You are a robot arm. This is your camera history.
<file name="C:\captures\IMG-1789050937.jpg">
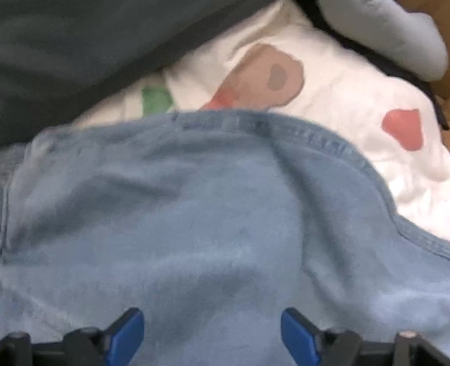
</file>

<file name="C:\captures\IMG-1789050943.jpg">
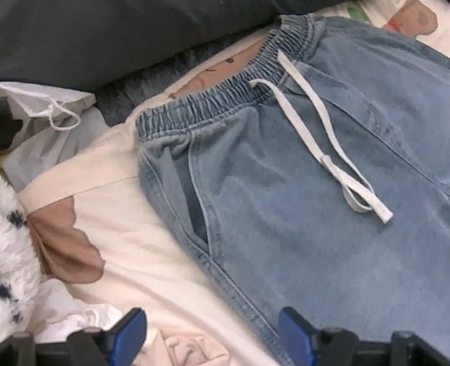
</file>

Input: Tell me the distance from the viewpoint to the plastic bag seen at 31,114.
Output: 10.3 in
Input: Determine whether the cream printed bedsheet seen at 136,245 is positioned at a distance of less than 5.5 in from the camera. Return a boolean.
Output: false
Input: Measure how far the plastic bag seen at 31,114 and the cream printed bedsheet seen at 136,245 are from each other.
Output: 6.3 in
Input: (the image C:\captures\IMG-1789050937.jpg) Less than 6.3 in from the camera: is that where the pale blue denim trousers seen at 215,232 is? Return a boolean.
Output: false
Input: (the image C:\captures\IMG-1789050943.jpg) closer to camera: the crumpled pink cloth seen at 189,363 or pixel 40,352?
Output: pixel 40,352
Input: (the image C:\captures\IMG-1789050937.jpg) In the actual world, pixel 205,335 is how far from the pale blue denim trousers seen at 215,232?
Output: 2.7 in
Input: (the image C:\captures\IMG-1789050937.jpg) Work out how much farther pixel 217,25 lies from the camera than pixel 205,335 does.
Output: 5.6 in
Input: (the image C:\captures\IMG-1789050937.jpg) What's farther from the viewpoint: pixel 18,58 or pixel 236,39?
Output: pixel 236,39
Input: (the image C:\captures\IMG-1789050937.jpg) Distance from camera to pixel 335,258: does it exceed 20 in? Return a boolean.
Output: false
